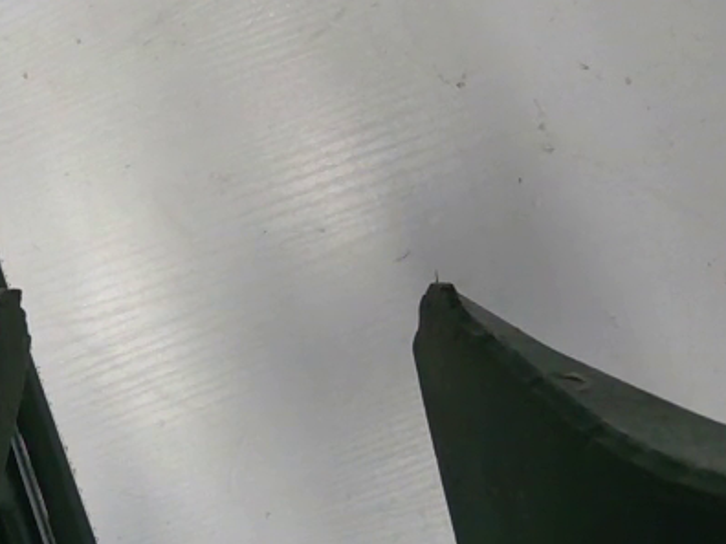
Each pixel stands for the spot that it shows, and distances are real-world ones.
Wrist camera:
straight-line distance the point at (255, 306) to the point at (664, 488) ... 27.1 centimetres
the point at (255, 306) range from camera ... 33.4 centimetres
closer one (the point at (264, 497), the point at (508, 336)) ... the point at (508, 336)
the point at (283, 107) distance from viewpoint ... 32.9 centimetres
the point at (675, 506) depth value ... 7.1 centimetres
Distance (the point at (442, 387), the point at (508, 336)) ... 1.9 centimetres
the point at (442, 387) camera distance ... 13.7 centimetres
